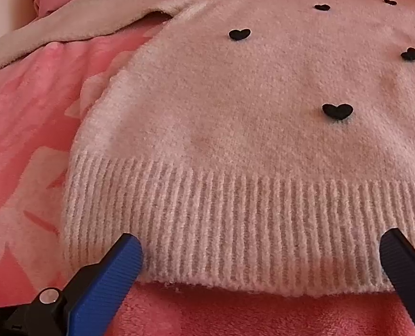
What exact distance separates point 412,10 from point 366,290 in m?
0.350

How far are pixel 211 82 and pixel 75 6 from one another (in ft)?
1.165

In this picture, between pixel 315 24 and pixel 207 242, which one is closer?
pixel 207 242

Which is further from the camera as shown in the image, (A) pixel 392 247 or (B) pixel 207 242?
(B) pixel 207 242

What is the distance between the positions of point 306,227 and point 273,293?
32 mm

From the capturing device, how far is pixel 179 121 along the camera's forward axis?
16.1 centimetres

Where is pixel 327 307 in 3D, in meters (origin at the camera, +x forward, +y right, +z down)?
(0.106, 0.048, 0.060)

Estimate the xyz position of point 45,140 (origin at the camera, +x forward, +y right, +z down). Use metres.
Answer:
(0.209, -0.132, -0.020)

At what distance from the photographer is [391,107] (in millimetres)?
154

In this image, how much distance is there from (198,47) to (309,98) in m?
0.103

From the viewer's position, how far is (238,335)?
0.107 meters

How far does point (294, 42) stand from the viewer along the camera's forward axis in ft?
0.707

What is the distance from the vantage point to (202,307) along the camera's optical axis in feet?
0.383

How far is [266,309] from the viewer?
0.111m

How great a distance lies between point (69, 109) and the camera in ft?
0.739

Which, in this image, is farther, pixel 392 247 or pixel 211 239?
pixel 211 239

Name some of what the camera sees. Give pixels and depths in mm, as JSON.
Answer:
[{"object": "ribbed hem", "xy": [259, 219], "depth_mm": 122}, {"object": "small beige knit sweater", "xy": [283, 105], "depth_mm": 165}]

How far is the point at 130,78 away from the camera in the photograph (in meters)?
0.192
